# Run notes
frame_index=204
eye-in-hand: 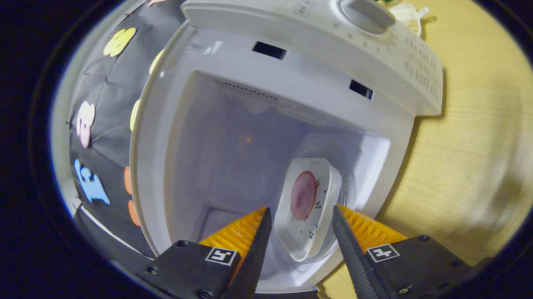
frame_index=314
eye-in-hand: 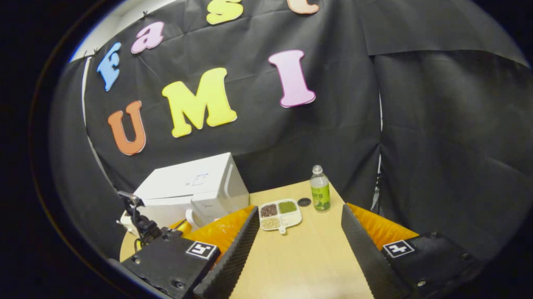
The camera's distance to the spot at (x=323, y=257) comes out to 34 cm.
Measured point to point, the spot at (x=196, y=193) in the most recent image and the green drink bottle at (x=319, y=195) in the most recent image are 37 cm apart.
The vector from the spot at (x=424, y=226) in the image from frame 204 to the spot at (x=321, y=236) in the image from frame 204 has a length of 11 cm.
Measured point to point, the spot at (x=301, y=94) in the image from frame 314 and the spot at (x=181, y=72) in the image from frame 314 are 62 cm apart.
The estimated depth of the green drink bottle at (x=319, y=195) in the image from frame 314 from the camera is 49 cm.
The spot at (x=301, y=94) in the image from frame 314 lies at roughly 73 cm from the camera.
